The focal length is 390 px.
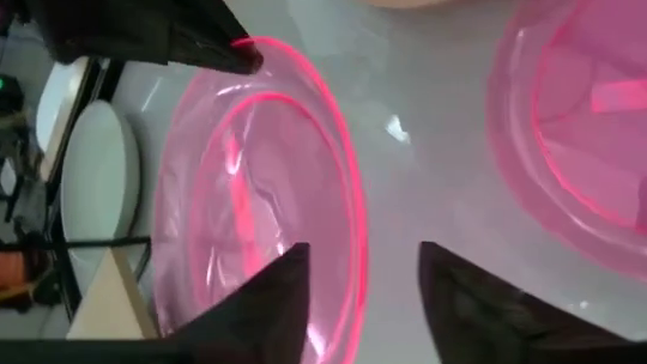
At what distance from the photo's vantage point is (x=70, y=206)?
513mm

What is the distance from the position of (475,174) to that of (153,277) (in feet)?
1.09

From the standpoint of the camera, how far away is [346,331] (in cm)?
23.2

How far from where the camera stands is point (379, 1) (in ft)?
0.74

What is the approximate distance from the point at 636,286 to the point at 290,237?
0.19 m

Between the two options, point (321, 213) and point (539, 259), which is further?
point (321, 213)

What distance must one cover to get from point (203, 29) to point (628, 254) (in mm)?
189

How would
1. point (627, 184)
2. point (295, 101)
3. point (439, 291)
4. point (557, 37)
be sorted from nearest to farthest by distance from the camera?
point (439, 291)
point (627, 184)
point (557, 37)
point (295, 101)

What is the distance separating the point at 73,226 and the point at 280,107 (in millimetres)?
381

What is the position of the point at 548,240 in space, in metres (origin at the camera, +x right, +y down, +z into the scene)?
(0.101, 0.026, 0.171)

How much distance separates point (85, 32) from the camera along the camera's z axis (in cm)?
15.1

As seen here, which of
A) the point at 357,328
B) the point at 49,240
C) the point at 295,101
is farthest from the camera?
the point at 49,240

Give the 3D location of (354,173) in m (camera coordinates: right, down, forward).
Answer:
(0.019, -0.005, 0.244)

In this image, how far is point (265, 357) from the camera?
0.197 ft

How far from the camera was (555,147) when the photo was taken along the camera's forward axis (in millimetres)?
171

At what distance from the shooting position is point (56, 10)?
136mm

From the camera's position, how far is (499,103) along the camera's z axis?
0.626 ft

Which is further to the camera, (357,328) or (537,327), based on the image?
(357,328)

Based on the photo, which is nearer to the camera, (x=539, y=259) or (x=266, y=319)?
(x=266, y=319)

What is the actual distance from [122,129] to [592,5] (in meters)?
0.42

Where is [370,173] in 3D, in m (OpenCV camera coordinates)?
(0.029, -0.005, 0.238)

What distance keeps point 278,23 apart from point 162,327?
0.29 metres

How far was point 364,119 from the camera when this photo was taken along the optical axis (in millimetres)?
244
